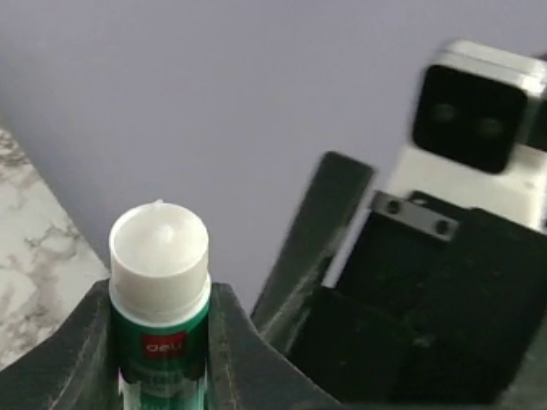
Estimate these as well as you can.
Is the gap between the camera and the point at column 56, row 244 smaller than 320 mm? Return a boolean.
false
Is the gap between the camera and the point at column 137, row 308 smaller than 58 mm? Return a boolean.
false
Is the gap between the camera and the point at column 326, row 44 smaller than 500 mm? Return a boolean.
false
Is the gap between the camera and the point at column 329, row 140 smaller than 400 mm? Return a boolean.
false
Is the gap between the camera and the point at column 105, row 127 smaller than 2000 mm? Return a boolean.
true
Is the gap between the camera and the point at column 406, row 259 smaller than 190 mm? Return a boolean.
false
